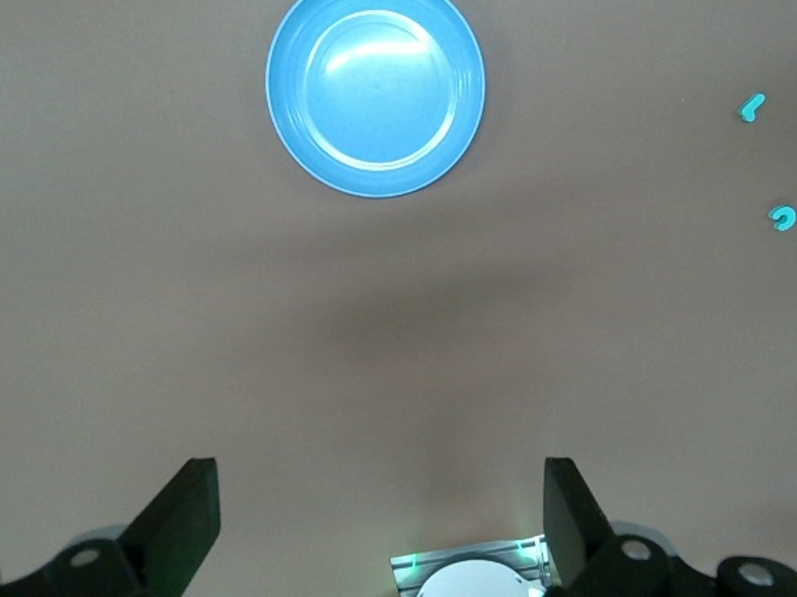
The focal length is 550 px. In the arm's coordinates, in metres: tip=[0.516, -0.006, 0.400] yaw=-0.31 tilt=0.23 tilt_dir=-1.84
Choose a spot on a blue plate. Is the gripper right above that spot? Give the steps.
Blue plate: at (377, 80)
Where the gripper would land: (403, 194)
Gap right in the image ~ -0.022 m
Gap up in the image ~ 0.108 m
Image right, in the arm's axes = (cos(yaw), sin(yaw)) = (cos(-0.31), sin(-0.31)) = (0.952, -0.305)
Image up, in the arm's axes = (-sin(yaw), cos(yaw)) = (0.305, 0.952)
Move = gap right * image right + gap up * image up = -0.022 * (0.952, -0.305) + 0.108 * (0.305, 0.952) = (0.012, 0.110) m
Goal = tip + move = (0.516, -0.006) + (0.012, 0.110) = (0.528, 0.104) m
Distance to move = sqrt(0.012**2 + 0.110**2) = 0.111 m
Lined up (within 0.02 m)? 0.111 >= 0.02, so no
